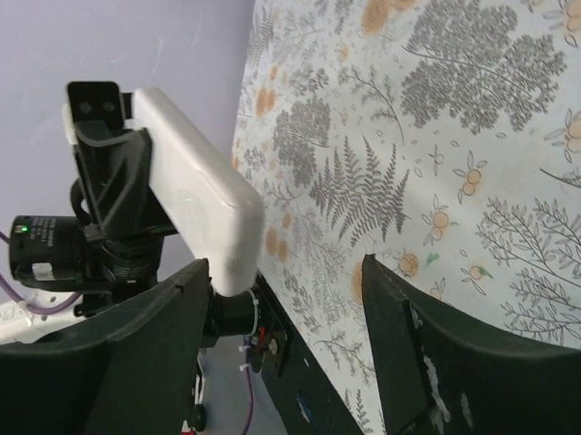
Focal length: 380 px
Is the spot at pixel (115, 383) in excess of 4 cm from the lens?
Yes.
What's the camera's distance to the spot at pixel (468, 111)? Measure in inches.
9.4
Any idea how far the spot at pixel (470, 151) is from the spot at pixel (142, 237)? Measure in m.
0.226
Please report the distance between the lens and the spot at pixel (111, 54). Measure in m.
0.615
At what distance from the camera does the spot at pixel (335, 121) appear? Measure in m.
0.383
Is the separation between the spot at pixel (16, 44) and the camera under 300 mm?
No.
